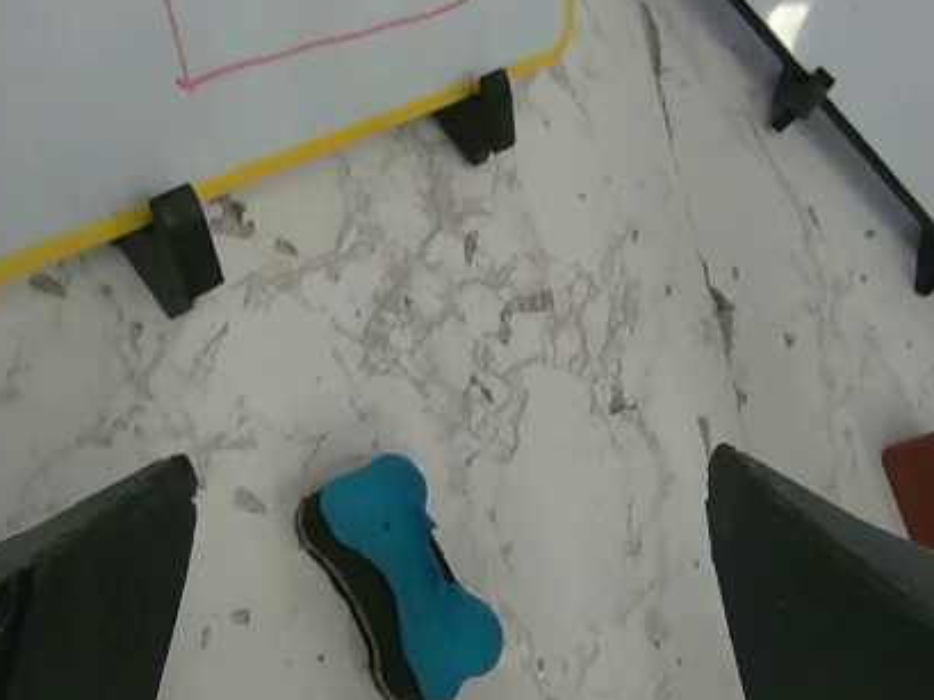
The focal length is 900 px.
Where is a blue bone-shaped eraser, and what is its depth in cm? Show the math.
Location: (431, 632)
Edge pixels: (344, 475), (457, 691)
Span in pixels = √((457 − 344)² + (691 − 475)²) = 244 px
Physical span ≈ 7.1 cm
Distance from the camera = focal length × physical span ÷ span in pixels = 900 × 7.1 ÷ 244 = 26.2 cm
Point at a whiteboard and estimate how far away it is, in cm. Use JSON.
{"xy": [30, 21], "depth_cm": 21.7}
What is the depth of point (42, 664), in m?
0.10
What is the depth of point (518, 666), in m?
0.30
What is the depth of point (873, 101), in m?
0.52
